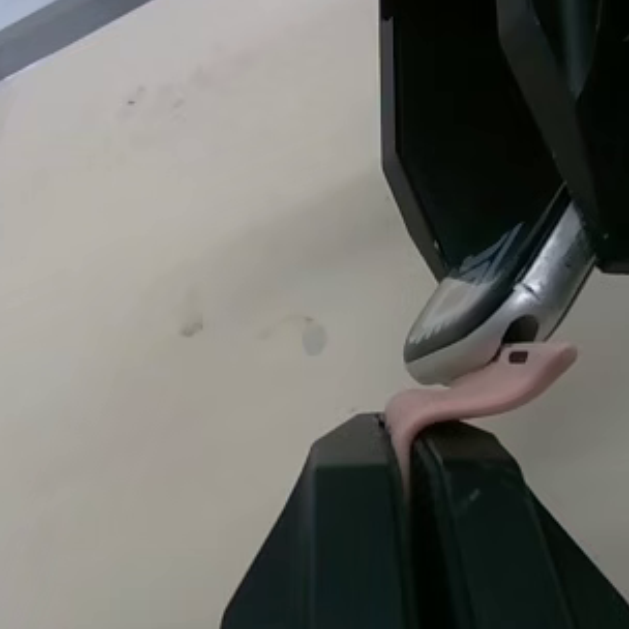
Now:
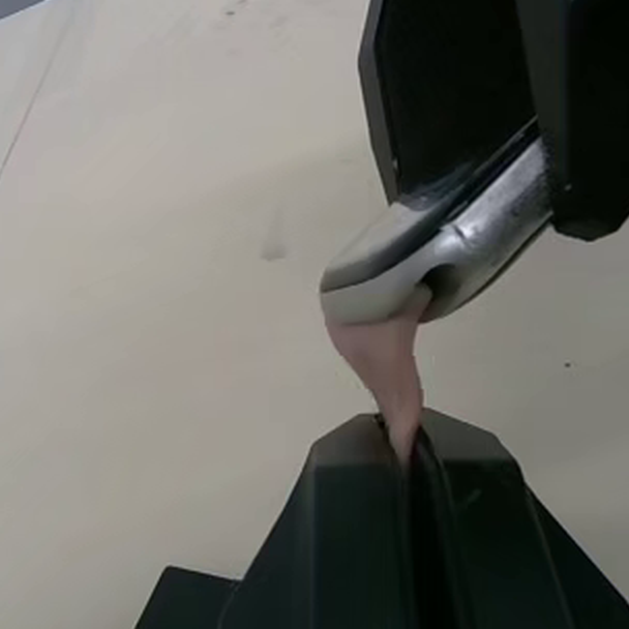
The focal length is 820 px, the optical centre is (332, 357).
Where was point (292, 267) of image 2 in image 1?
[213, 339]
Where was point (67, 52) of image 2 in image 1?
out of view
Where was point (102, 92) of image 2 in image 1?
[20, 192]
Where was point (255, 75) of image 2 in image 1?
[162, 159]
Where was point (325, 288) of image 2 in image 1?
moved
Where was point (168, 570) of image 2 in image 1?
out of view
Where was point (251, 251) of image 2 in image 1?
[174, 328]
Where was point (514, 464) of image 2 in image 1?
on the gripper
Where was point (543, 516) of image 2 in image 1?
on the gripper
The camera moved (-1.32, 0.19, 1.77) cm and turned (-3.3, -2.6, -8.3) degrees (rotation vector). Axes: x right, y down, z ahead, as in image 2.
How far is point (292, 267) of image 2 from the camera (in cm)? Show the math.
Match in image 1: (213, 339)
Lens distortion: small
Corrected for the turn = (213, 339) rotated by (3.3, 2.6, 8.3) degrees = (258, 278)
Disparity in x = 258 - 292 = -34 px
Pixels from centre = 258 - 332 = -74 px
Depth = (focal length * move right - pixels from centre * move ahead) / disparity = (820 * (-1.32) - (-74) * 1.77) / (-34) = (-1082.4 - (-130.98)) / (-34) = -951.42 / (-34) = 28.0 cm
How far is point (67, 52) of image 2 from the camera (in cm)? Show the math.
Match in image 1: out of view, so can't triangulate
Depth ≈ 51.7 cm
